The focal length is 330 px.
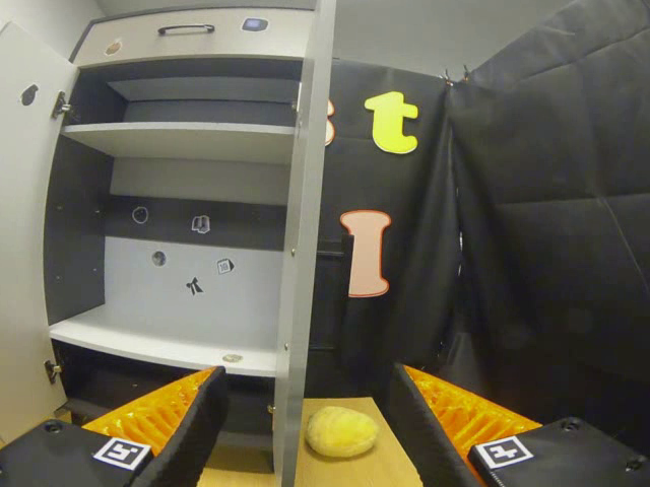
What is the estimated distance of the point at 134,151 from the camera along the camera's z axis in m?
0.633

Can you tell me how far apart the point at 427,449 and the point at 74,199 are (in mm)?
744

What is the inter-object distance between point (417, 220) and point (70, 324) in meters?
1.103

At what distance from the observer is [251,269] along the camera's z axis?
2.507 feet

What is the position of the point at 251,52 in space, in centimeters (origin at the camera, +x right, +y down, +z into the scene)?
(-12.5, -37.9, 47.3)

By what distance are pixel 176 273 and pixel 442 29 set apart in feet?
4.896

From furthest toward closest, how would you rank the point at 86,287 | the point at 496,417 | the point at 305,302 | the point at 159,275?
the point at 159,275 > the point at 86,287 > the point at 305,302 > the point at 496,417

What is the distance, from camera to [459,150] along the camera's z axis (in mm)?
1072

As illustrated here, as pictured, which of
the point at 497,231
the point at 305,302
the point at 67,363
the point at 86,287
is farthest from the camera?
the point at 497,231

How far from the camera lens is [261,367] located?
52.6 cm

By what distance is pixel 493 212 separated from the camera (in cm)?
86.2

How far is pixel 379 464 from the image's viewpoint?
0.594 m

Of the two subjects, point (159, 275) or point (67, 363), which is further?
point (159, 275)

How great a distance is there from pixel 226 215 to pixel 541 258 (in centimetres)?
76.0

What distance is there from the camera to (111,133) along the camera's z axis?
0.464 m

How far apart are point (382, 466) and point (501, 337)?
1.620 feet

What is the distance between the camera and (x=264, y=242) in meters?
0.768

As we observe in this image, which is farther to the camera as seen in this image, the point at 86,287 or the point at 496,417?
the point at 86,287

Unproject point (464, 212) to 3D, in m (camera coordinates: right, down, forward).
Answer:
(0.473, -0.116, 1.034)

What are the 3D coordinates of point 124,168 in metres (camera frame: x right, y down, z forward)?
(-0.507, -0.213, 0.700)

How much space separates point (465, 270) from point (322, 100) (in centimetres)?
94.7

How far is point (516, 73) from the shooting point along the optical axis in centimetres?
73.5
